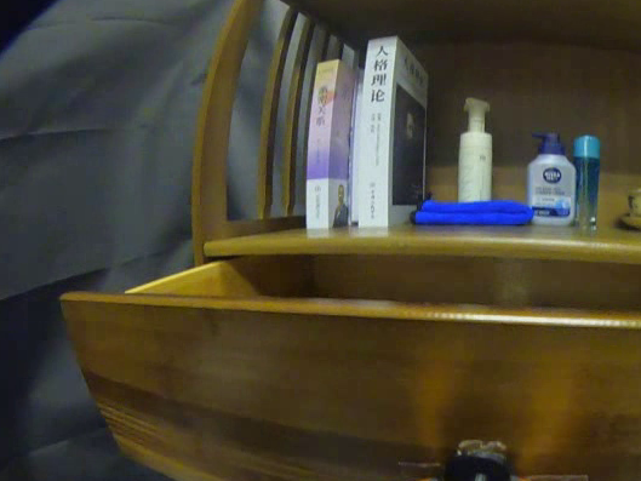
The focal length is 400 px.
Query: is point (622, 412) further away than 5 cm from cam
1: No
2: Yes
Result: 2
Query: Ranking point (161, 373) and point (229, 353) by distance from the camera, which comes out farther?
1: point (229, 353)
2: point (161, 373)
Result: 2
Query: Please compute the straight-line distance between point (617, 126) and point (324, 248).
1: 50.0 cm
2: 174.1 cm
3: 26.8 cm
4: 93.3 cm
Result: 1
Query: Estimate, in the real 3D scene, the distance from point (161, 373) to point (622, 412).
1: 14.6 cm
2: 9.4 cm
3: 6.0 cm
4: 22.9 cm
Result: 4
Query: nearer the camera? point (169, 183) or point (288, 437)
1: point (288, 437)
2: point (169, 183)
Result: 1
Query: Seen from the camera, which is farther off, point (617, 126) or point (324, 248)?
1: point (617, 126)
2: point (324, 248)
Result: 1
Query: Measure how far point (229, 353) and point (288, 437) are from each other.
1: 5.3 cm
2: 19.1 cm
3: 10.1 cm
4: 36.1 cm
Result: 1
